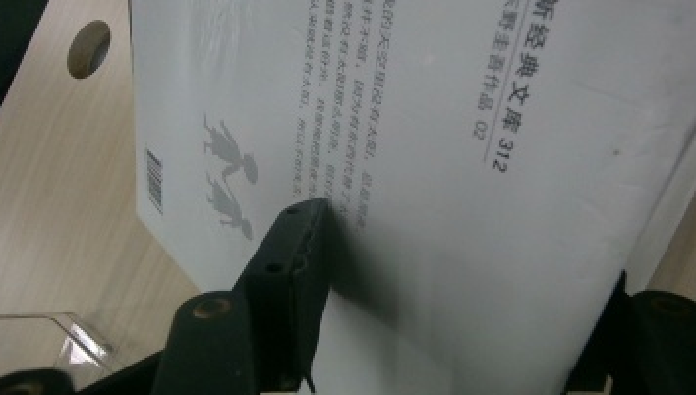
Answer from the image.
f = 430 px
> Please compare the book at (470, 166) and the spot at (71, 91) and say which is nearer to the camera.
The book at (470, 166)
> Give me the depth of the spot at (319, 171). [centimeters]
11.0 centimeters
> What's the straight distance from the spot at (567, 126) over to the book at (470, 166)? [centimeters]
1.8 centimeters
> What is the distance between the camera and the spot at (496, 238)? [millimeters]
73 millimeters
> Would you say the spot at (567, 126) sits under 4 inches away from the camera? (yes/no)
Yes
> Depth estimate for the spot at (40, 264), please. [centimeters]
31.7 centimeters
